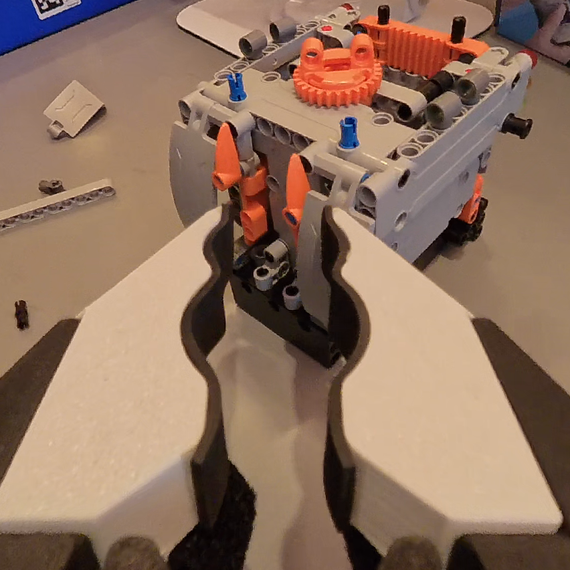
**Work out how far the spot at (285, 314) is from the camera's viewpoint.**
21.5cm.

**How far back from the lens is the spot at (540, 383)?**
8.3cm.

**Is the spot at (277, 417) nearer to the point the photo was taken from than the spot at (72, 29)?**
Yes.

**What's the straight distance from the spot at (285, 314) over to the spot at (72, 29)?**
40.2cm.

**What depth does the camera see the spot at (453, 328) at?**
9.3cm.

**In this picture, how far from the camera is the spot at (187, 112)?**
19.0cm.

